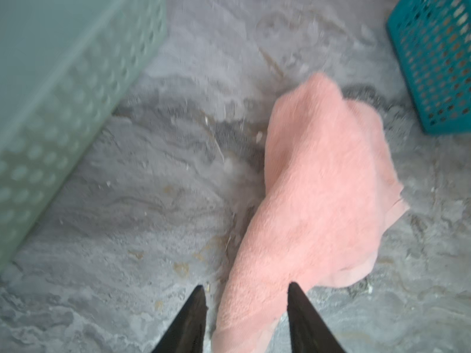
1. Which half of a non-mirrored copy of this photo contains the part of the towel @ x=329, y=207, left or right?
right
2. If the teal basket @ x=467, y=97 gets towed away from the middle of the image, which side goes first, right or left?
right
